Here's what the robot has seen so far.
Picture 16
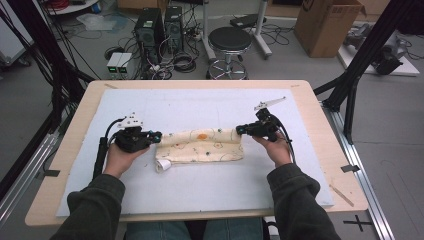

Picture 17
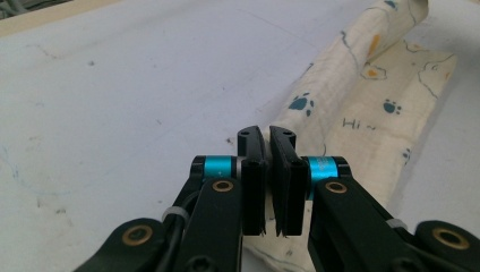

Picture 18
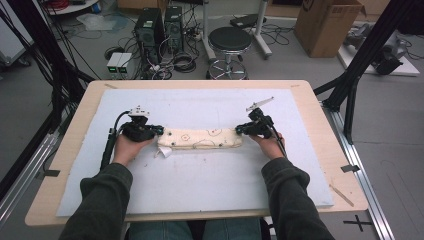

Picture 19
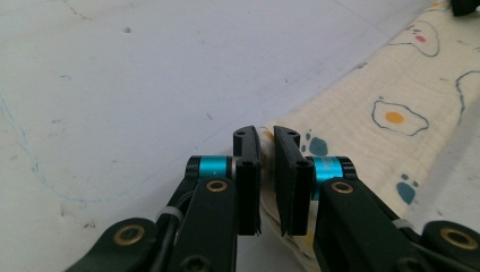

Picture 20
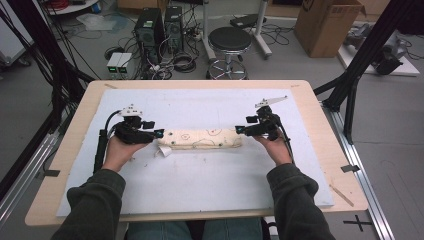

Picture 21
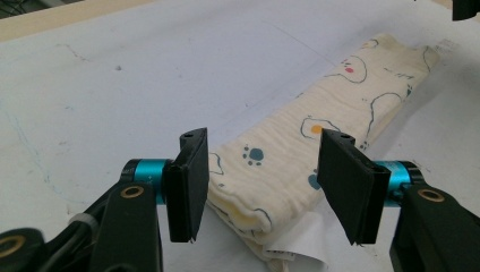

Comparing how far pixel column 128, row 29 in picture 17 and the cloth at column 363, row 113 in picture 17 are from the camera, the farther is pixel column 128, row 29 in picture 17.
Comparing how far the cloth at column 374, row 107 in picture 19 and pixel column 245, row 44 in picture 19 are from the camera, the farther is pixel column 245, row 44 in picture 19.
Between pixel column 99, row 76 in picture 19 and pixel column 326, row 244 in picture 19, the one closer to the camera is pixel column 326, row 244 in picture 19.
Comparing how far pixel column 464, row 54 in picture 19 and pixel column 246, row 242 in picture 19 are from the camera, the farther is pixel column 464, row 54 in picture 19.
